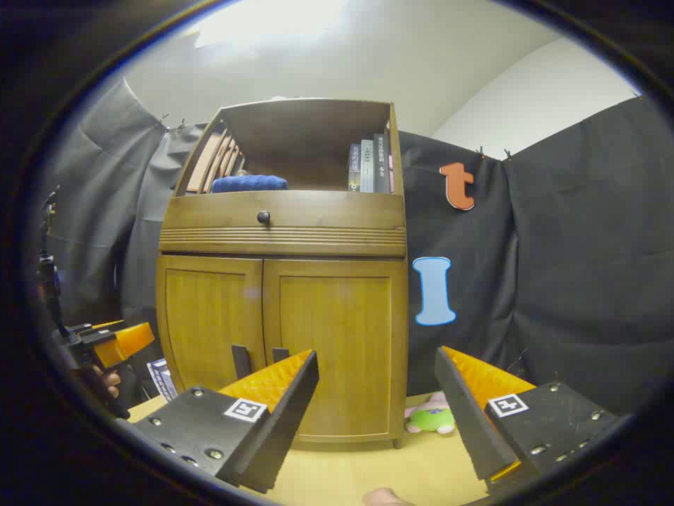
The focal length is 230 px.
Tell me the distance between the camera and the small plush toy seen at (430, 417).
445 mm

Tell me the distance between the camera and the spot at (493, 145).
1159 mm

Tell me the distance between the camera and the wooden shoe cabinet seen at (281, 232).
424 mm

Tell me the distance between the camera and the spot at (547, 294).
633 mm

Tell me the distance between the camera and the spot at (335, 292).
408 mm

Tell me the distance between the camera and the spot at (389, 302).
407 mm

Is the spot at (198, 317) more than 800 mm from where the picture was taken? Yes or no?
no

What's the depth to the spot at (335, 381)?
375 mm

